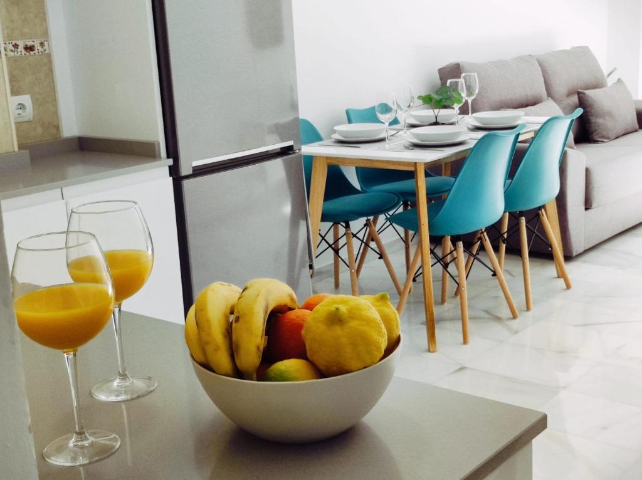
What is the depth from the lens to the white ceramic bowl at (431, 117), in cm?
391.4
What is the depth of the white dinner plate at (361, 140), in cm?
359.6
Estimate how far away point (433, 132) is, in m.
3.373
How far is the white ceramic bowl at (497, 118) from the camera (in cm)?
374.4
